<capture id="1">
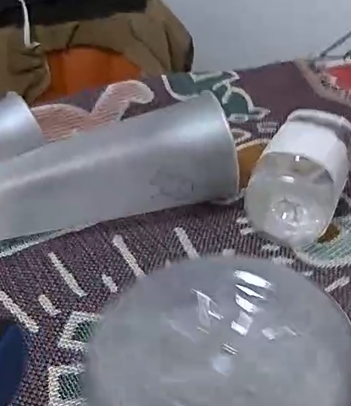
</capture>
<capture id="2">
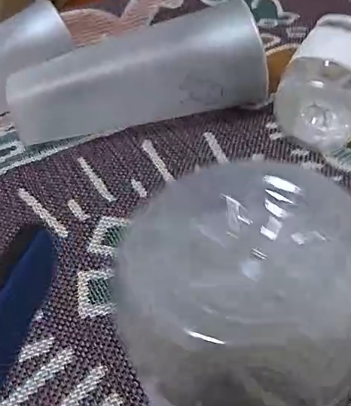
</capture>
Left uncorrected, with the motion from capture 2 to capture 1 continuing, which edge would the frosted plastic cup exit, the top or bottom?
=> bottom
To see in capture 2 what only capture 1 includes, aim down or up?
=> up
